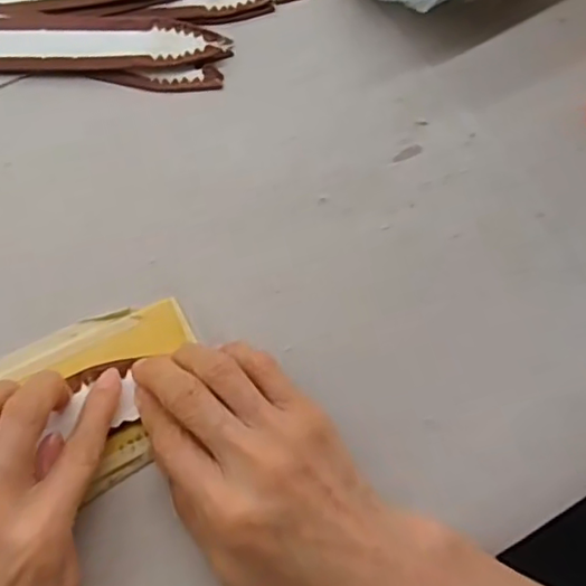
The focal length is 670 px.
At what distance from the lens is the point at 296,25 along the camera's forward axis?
0.43 metres

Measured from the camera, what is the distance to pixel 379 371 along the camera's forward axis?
36.2cm

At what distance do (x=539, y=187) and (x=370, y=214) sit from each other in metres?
0.10

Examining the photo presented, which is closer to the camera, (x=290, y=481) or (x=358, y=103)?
(x=290, y=481)

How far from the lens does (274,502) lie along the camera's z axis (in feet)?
0.92

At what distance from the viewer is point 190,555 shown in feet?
1.06

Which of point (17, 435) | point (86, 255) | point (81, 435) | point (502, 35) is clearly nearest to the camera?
point (17, 435)

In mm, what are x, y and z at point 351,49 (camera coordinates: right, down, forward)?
(39, -161, 432)

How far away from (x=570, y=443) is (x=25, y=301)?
0.941ft

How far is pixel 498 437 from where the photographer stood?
0.36m

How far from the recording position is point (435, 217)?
15.53 inches

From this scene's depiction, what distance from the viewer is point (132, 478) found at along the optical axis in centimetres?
32.7

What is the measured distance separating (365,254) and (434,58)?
0.15 m

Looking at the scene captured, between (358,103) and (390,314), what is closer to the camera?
(390,314)

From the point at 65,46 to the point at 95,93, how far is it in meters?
0.04

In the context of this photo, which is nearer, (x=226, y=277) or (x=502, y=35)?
(x=226, y=277)

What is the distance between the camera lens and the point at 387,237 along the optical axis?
0.39 meters

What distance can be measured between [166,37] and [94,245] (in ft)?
0.46

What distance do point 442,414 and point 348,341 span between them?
58 millimetres

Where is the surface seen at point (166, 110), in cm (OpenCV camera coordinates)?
(-7.7, -11.1, 39.1)

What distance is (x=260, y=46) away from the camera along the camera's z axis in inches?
16.55

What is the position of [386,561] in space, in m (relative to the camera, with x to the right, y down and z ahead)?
(0.036, 0.108, 0.298)

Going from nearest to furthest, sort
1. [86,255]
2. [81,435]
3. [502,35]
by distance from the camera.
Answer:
[81,435] → [86,255] → [502,35]
